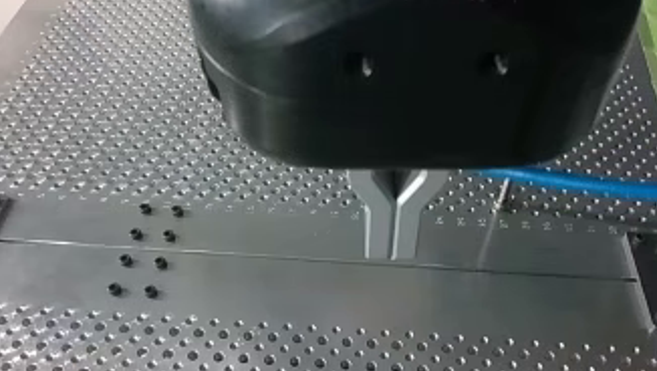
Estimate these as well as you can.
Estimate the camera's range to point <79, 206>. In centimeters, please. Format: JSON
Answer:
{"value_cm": 58.6}
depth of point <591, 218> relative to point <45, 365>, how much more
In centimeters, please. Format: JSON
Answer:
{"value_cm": 10.0}
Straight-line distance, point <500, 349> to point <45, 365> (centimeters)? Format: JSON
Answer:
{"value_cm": 35.6}
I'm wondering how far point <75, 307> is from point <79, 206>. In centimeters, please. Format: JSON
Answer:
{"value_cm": 11.4}
